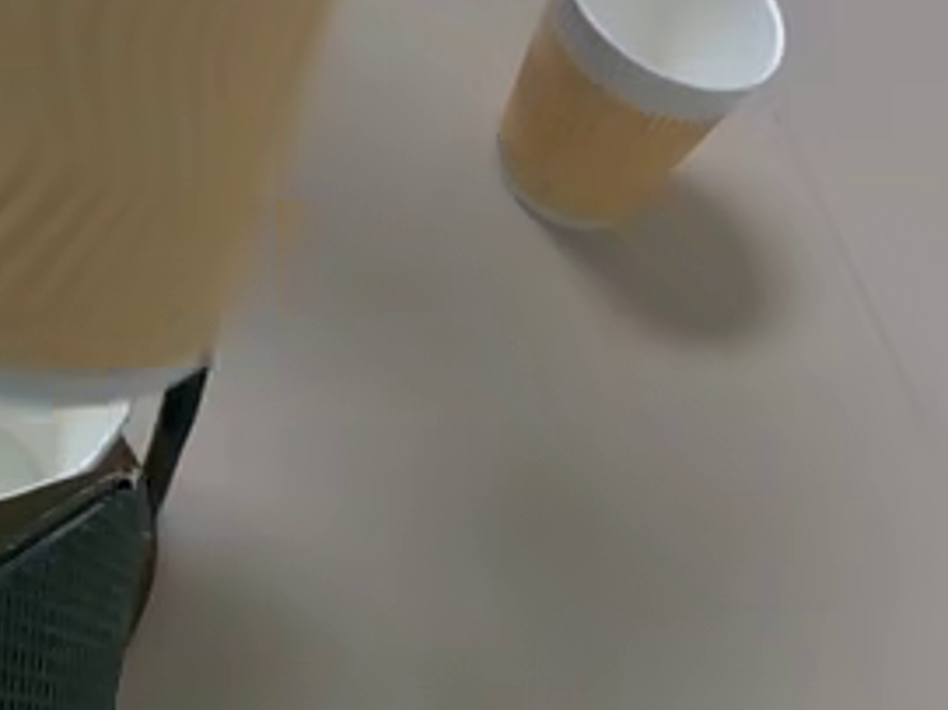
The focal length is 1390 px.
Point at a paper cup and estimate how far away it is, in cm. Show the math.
Location: (659, 33)
Endpoints: (533, 42), (728, 110)
Span in pixels = sqrt((728 - 533)^2 + (110 - 42)^2) = 207 px
Real span: about 6.2 cm
Depth = focal length * real span / span in pixels = 1390 * 6.2 / 207 = 41.6 cm
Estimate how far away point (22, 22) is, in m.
0.162
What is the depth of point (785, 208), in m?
0.497
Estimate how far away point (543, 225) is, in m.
0.450
